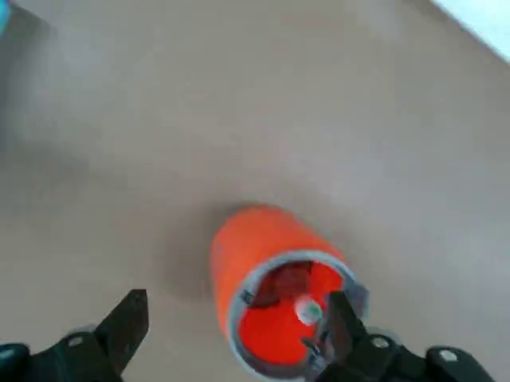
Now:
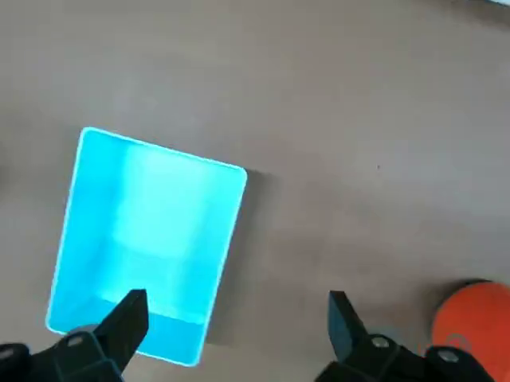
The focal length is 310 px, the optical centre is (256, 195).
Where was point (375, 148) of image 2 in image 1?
[188, 38]
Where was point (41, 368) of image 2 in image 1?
on the gripper
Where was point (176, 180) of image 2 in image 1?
out of view
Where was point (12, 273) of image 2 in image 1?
out of view
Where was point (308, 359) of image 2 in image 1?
[71, 267]
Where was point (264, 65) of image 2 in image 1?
out of view
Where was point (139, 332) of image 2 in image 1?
on the gripper
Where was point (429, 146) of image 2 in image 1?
[246, 55]
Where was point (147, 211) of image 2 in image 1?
out of view
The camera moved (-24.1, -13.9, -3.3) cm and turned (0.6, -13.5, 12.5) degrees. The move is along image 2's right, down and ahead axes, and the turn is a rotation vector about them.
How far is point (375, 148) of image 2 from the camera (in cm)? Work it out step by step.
In image 1: (188, 38)
Lens distortion: small
Without the rotation = (188, 38) rotated by (-0.6, 13.5, -12.5) degrees = (231, 57)
Shift in x = 231 − 375 = -144 px
Pixels from centre = 231 − 256 = -25 px
Depth = (focal length × move right − pixels from centre × move ahead) / shift = (310 × (-24.1) − (-25) × (-3.3)) / (-144) = (-7471 − 82.5) / (-144) = -7553.5 / (-144) = 52.5 cm
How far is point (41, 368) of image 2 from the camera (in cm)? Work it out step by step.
In image 1: it moves with the camera, so can't triangulate
Depth ≈ 9.3 cm
